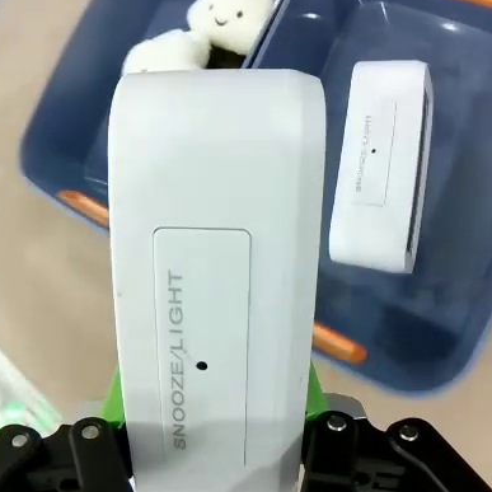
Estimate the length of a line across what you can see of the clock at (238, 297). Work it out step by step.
Physical size ≈ 4.4 cm
Edges: (113, 297), (314, 297)
Size in pixels = 314 - 113 = 201 px
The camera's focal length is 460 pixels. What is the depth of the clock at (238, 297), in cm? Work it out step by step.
Depth = focal length · physical size / size in pixels = 460 · 4.4 / 201 = 10.1 cm
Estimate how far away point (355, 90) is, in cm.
27.8
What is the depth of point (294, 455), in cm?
10.9
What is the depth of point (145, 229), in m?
0.10
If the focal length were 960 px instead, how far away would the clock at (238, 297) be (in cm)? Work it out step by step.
Depth = focal length · physical size / size in pixels = 960 · 4.4 / 201 = 21.0 cm
